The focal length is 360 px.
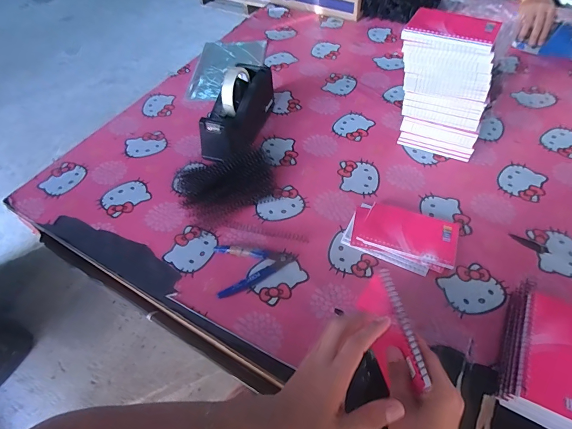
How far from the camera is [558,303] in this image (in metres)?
0.43

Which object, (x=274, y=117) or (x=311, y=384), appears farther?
(x=274, y=117)

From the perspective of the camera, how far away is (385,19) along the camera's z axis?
1.02 metres

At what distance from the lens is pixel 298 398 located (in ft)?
1.11

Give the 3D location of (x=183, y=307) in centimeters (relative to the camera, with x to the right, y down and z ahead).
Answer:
(-14.7, 13.2, 50.7)

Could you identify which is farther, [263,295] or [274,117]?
[274,117]

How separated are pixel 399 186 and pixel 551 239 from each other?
0.787ft

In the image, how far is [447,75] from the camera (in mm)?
576

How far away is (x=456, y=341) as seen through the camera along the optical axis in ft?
1.51

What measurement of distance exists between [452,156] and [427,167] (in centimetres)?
5.5

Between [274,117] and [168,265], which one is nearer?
[168,265]

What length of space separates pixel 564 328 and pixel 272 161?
19.26 inches

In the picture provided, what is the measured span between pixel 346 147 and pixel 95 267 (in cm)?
49.4

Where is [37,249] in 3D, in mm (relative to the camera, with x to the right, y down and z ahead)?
(-1164, 163, 1664)

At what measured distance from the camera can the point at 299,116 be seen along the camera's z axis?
768 millimetres

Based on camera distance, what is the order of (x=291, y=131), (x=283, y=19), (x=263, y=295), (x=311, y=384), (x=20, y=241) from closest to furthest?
(x=311, y=384), (x=263, y=295), (x=291, y=131), (x=283, y=19), (x=20, y=241)

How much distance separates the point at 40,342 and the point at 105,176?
113.0 cm

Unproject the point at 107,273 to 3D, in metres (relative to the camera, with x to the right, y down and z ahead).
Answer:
(-0.282, 0.092, 0.561)

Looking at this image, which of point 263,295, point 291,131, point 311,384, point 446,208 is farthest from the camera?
point 291,131

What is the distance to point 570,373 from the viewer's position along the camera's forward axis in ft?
1.24

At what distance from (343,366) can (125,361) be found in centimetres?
118.4

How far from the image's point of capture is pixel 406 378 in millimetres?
362

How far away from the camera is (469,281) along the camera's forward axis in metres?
0.51
